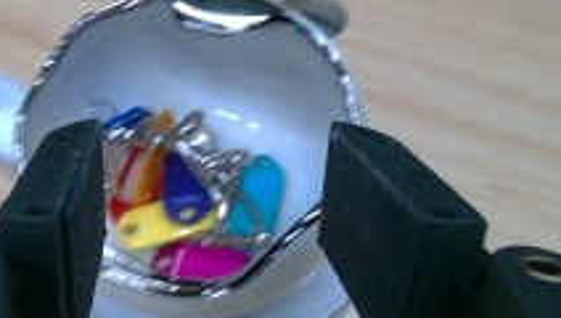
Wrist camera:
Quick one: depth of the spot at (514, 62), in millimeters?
373 millimeters.

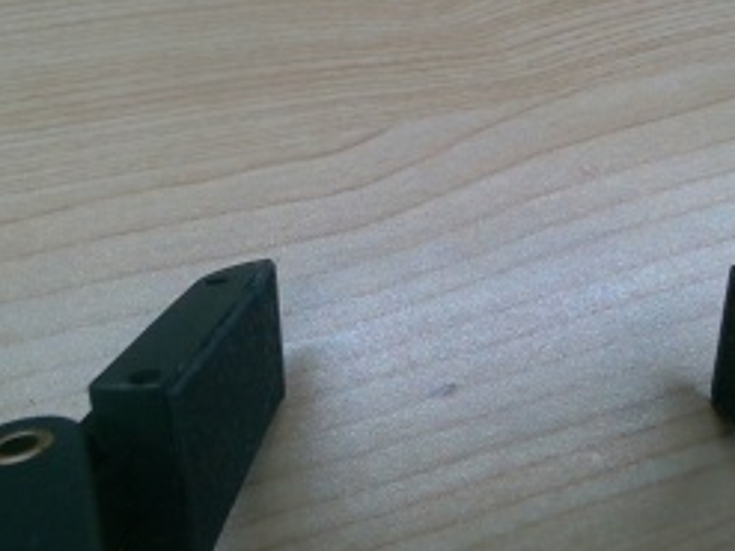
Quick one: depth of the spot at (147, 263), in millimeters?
131 millimeters.

